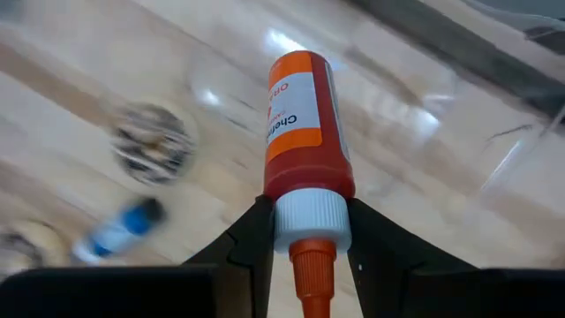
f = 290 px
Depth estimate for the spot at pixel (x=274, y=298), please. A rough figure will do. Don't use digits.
Thirty-two centimetres
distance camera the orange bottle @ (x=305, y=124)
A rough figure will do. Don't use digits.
Eleven centimetres
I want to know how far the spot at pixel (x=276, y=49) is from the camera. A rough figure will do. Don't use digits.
Twenty-six centimetres
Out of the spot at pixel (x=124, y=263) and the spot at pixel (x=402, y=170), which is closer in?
The spot at pixel (x=402, y=170)
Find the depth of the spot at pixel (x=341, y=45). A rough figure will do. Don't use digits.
Twenty-five centimetres
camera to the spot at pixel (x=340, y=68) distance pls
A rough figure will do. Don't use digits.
Twenty-six centimetres
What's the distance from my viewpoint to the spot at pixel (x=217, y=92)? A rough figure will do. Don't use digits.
Twenty-eight centimetres
